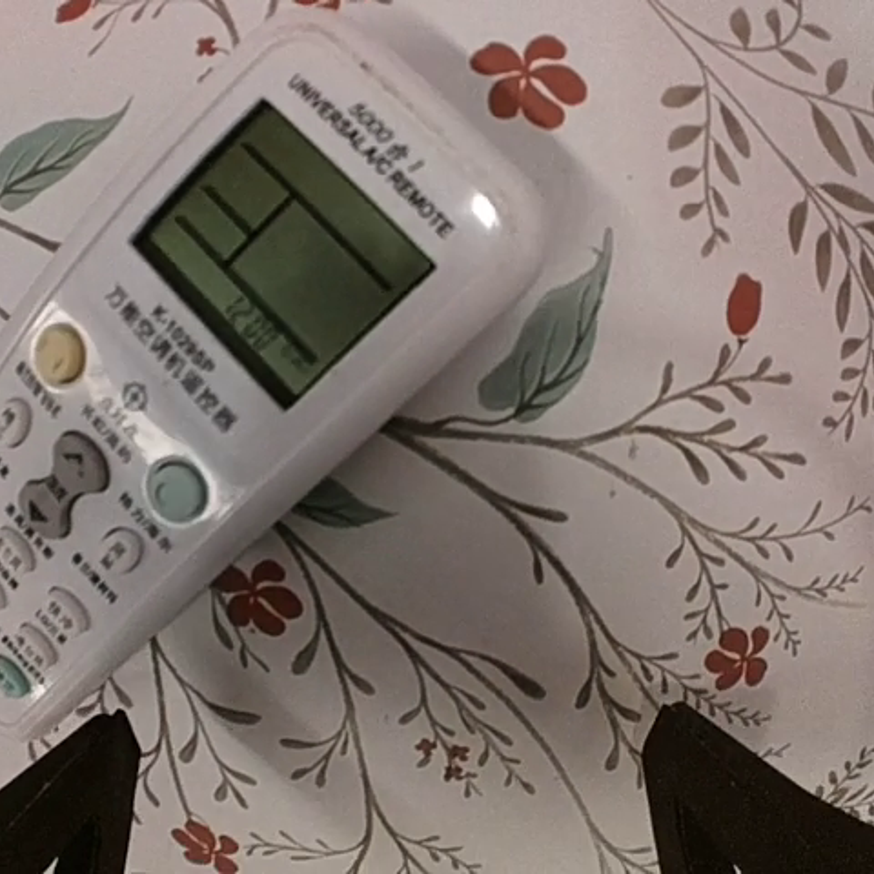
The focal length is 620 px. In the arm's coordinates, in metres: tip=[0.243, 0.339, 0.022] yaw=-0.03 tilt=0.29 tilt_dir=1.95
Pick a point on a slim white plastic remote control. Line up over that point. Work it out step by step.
Slim white plastic remote control: pixel (315, 232)
Going straight down, the gripper lands at: (396, 712)
Error right in the picture ~ -0.005 m
Error up in the picture ~ 0.080 m
Picture right, in the arm's axes = (cos(yaw), sin(yaw)) = (cos(-0.03), sin(-0.03)) = (1.000, -0.030)
Picture up, in the arm's axes = (-sin(yaw), cos(yaw)) = (0.030, 1.000)
Move = error right * picture right + error up * picture up = -0.005 * (1.000, -0.030) + 0.080 * (0.030, 1.000) = (-0.003, 0.080) m
Goal = tip + move = (0.243, 0.339) + (-0.003, 0.080) = (0.240, 0.419) m
Distance to move = sqrt((-0.003)**2 + 0.080**2) = 0.080 m
Already lined up (within 0.02 m)? 0.080 >= 0.02, so no
